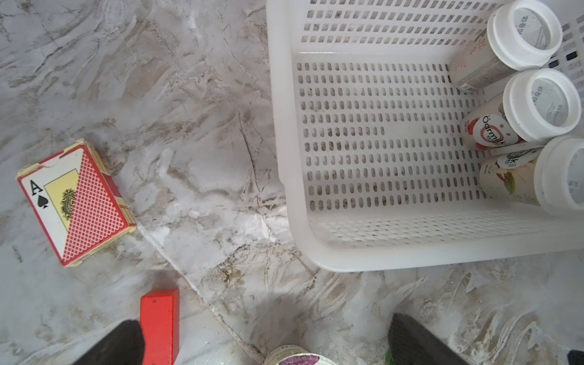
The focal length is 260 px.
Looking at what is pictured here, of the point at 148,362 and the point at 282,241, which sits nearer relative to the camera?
the point at 148,362

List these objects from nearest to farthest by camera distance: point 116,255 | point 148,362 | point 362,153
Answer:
point 148,362 < point 116,255 < point 362,153

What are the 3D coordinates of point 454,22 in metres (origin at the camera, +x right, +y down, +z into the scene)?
(0.181, -0.169, 0.310)

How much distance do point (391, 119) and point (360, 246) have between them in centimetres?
18.9

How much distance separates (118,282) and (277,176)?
18.7 cm

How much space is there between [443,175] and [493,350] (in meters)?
0.191

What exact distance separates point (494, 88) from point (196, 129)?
1.159ft

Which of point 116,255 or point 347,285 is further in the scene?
point 347,285

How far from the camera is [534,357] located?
32.2 cm

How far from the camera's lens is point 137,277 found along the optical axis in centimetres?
23.8

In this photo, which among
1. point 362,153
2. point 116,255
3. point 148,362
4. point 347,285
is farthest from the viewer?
point 362,153

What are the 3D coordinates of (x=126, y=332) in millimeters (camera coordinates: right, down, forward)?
(-55, 46, 80)

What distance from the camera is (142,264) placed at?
0.240m

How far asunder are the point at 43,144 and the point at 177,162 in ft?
0.436

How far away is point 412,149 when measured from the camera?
321 millimetres

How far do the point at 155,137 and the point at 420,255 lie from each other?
0.265 metres

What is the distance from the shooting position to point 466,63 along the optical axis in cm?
31.7

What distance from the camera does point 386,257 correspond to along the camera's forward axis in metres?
0.188

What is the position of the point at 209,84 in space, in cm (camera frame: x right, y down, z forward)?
(-9.5, -10.4, 28.5)

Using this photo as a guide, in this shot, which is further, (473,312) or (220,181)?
(473,312)

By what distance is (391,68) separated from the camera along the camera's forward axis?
1.093 feet

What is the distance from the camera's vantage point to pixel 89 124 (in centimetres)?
24.9

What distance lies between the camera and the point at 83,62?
0.258 meters
